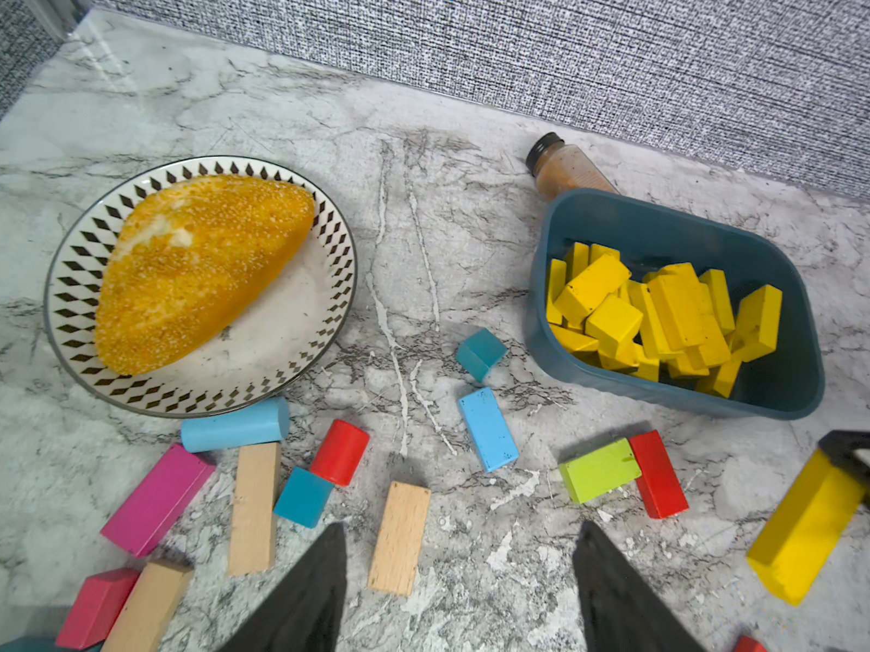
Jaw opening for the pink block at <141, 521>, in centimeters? About 3 centimeters
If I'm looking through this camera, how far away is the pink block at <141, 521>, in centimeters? About 23 centimeters
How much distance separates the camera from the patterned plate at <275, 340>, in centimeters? About 28 centimeters
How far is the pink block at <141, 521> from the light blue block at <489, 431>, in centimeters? About 23 centimeters
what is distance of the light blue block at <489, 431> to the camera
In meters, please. About 0.28 meters
